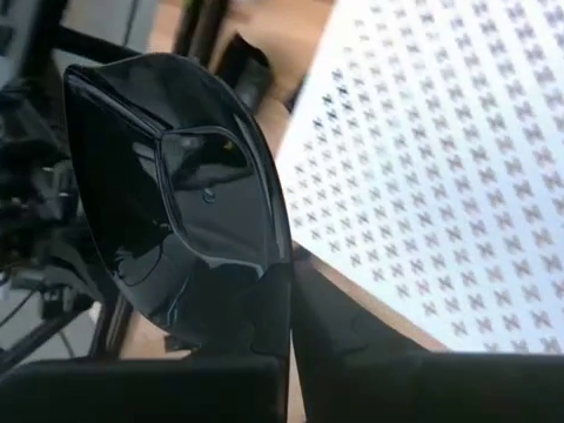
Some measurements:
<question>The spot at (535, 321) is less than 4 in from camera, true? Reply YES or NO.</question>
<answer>NO</answer>
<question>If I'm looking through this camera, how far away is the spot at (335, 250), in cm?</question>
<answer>approximately 23.8 cm</answer>
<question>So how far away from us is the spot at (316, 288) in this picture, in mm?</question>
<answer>approximately 87 mm</answer>
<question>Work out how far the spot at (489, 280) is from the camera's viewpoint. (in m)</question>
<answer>approximately 0.186 m</answer>
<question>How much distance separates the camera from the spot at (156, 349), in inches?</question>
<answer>approximately 23.7 in</answer>
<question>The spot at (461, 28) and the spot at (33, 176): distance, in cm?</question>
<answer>approximately 42.3 cm</answer>
